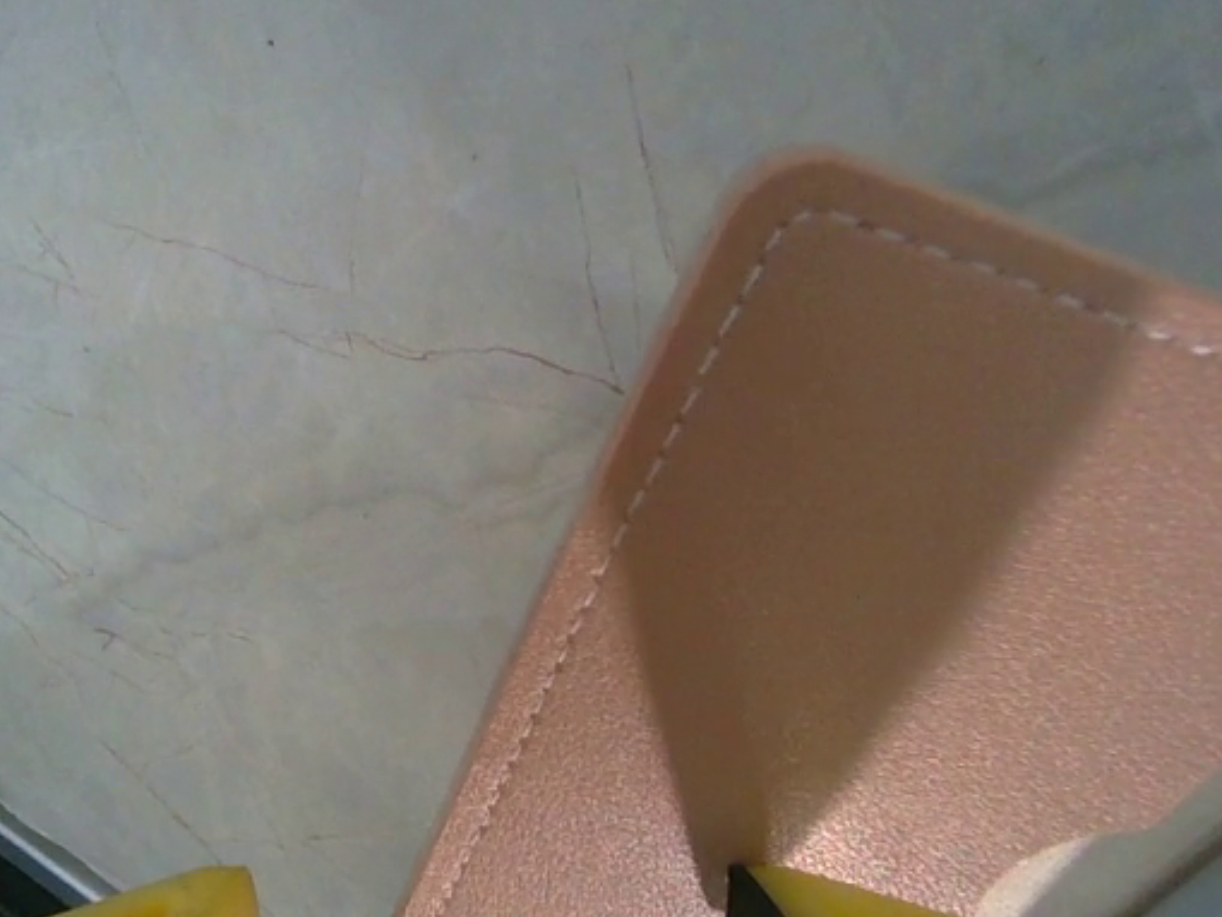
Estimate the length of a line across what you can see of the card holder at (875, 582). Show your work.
Real size ≈ 7.5 cm
Edges: (553, 568), (1198, 855)
Size in the image = √((1198 − 553)² + (855 − 568)²) = 706 px
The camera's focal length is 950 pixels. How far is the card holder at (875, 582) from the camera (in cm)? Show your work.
Distance from the camera = focal length × real size ÷ size in the image = 950 × 7.5 ÷ 706 = 10.1 cm
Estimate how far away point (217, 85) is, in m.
0.119
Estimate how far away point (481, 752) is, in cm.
11.3
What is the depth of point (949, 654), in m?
0.099
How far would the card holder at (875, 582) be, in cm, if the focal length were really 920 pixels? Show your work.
Distance from the camera = focal length × real size ÷ size in the image = 920 × 7.5 ÷ 706 = 9.8 cm
